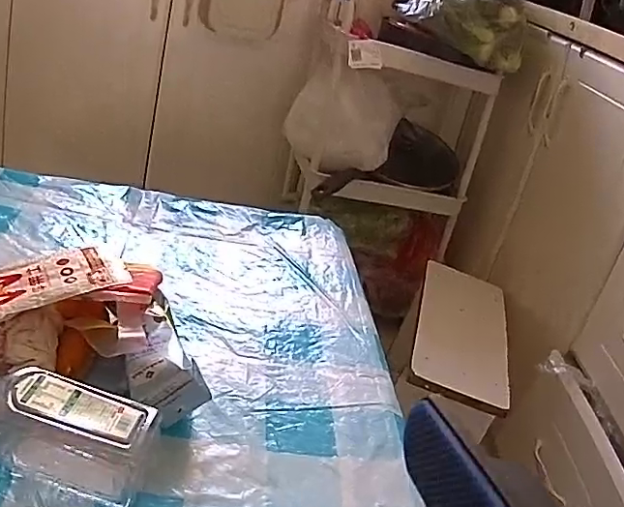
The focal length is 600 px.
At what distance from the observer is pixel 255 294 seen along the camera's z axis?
0.592m

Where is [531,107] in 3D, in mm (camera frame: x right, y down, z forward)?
(460, -284, 1133)

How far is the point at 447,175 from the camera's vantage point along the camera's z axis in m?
1.280

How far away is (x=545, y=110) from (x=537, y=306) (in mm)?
368

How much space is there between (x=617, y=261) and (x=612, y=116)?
0.236m

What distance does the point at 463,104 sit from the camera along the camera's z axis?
53.23 inches

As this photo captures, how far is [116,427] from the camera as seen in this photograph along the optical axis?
0.326m

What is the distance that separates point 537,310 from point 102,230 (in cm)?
78.9

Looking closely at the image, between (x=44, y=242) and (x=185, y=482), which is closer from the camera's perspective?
(x=185, y=482)

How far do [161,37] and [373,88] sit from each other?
495mm

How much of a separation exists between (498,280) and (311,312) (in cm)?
71.5

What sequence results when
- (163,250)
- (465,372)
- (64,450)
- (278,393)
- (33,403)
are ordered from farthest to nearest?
(465,372)
(163,250)
(278,393)
(64,450)
(33,403)

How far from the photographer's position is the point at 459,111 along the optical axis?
4.443 ft

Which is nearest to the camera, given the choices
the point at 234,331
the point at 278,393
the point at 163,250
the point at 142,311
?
the point at 142,311

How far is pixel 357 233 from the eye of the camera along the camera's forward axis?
1276 mm

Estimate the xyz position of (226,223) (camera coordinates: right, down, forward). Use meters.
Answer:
(-0.101, -0.036, 0.704)

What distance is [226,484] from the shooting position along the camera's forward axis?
38.1cm

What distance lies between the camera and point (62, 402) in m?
0.328

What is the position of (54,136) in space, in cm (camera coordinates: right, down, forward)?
(-61.2, -28.5, 131.9)

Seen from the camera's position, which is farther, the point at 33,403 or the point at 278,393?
the point at 278,393

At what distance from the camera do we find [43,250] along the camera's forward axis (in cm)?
55.2

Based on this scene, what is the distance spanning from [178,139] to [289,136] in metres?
0.294

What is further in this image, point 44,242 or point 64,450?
point 44,242
